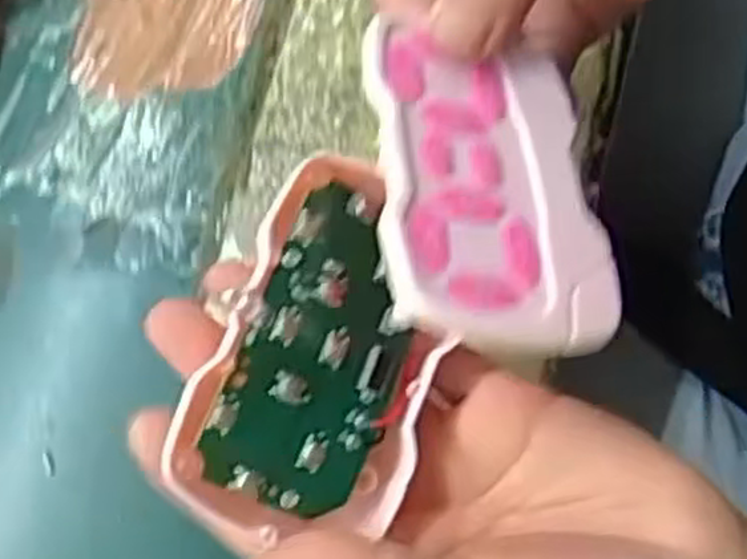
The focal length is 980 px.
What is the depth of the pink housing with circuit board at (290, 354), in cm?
23.1
